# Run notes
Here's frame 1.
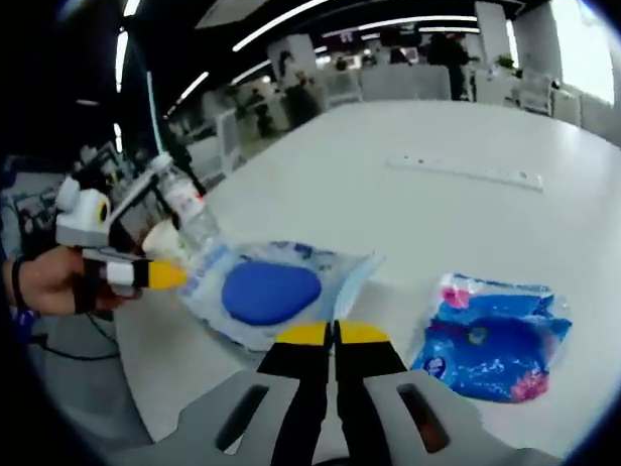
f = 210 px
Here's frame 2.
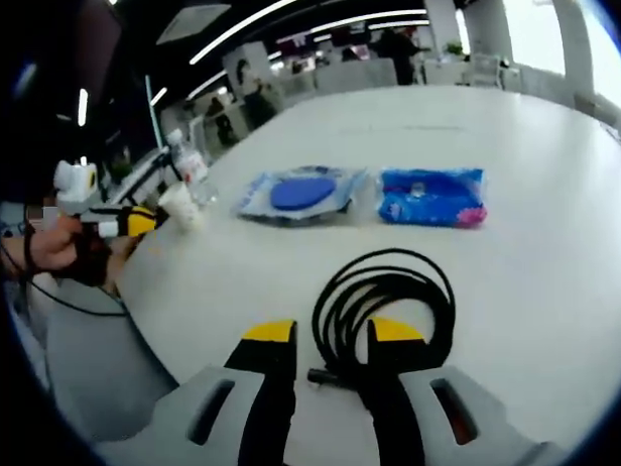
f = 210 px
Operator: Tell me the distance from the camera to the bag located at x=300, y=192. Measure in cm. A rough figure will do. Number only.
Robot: 31
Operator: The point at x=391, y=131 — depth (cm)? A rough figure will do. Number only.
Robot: 40
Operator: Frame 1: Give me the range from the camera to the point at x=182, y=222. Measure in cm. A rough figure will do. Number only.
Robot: 31
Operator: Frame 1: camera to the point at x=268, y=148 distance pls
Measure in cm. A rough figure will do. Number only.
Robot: 66
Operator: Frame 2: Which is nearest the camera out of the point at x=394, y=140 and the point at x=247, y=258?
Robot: point at x=247, y=258
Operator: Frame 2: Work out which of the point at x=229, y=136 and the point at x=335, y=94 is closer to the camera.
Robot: point at x=335, y=94
